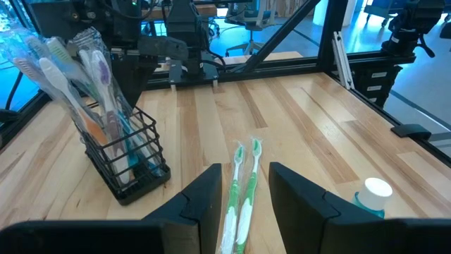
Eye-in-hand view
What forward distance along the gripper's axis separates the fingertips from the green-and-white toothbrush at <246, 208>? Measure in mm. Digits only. 137
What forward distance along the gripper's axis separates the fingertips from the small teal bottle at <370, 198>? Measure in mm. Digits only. 74
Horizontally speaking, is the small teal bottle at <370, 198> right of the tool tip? Yes
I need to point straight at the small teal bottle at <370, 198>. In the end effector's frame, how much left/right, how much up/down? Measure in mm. right: 119 / down: 73
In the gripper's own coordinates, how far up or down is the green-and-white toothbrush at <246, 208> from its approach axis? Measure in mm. down: 134
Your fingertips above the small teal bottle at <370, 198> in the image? Yes
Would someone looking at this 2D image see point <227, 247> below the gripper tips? Yes
